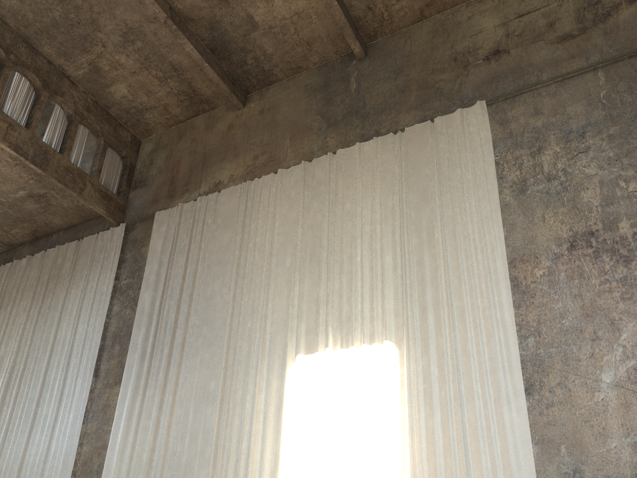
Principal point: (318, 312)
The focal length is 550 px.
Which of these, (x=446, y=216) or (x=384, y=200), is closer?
(x=446, y=216)

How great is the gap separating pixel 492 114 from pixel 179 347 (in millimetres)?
7179

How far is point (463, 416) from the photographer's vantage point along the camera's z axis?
7518 mm

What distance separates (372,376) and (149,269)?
6240 millimetres

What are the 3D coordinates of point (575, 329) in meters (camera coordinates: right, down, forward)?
(3.50, 0.23, 7.43)

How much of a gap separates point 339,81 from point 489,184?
483 cm

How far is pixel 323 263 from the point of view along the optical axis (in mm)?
9812

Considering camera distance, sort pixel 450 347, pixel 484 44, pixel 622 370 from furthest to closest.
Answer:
pixel 484 44
pixel 450 347
pixel 622 370

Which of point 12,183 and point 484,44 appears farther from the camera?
point 12,183

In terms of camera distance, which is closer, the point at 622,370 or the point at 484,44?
the point at 622,370

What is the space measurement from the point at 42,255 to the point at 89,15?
620 centimetres

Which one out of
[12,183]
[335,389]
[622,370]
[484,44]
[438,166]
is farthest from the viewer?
[12,183]

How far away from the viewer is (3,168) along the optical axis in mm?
12701

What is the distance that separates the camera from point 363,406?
8.28 m

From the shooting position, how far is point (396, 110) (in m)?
10.7

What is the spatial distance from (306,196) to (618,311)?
19.3 ft

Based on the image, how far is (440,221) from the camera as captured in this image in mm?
8994

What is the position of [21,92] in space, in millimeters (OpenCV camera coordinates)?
(-6599, -4897, 12145)

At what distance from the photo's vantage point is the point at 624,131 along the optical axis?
27.0 feet

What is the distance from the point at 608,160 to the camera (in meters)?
8.18

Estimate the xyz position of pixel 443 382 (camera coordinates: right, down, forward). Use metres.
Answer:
(1.79, 1.00, 7.85)

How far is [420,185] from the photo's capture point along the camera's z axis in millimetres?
9472

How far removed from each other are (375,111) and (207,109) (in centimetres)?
494
